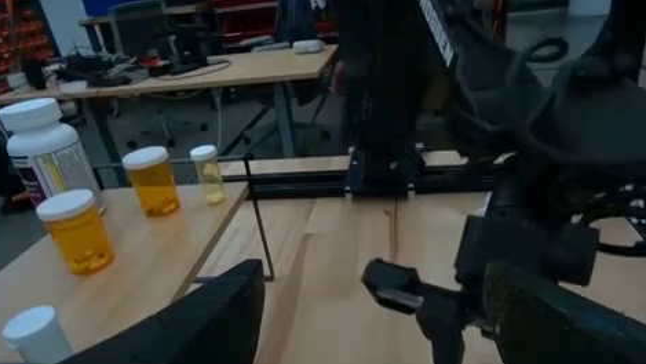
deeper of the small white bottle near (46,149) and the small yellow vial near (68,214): The small white bottle
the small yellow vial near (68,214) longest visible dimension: 7.5 cm
